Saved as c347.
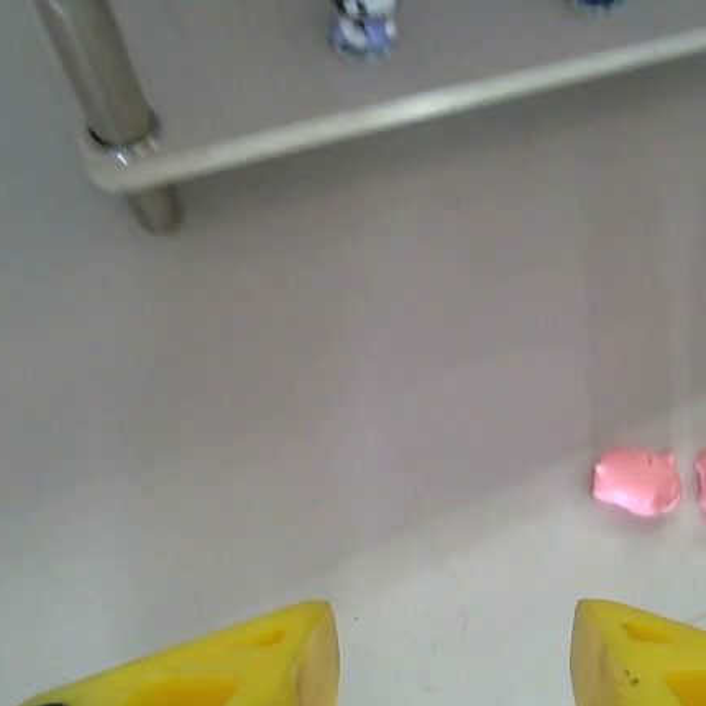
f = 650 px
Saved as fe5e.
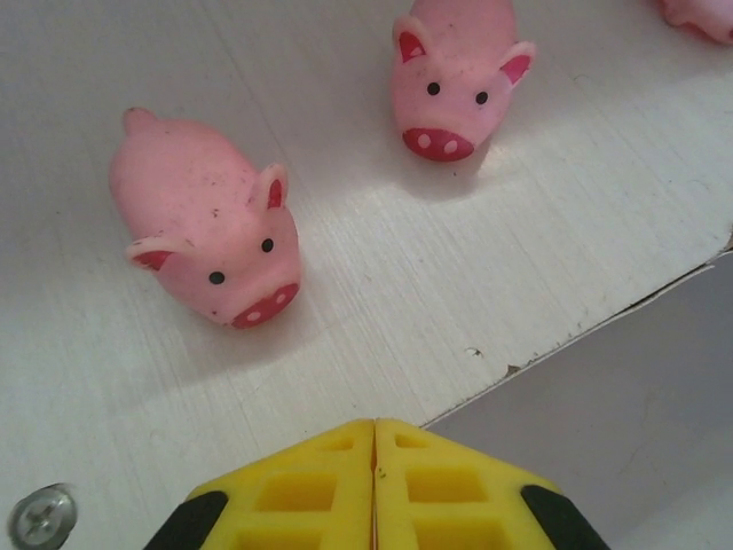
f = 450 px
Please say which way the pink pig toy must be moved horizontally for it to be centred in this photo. right
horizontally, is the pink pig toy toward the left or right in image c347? right
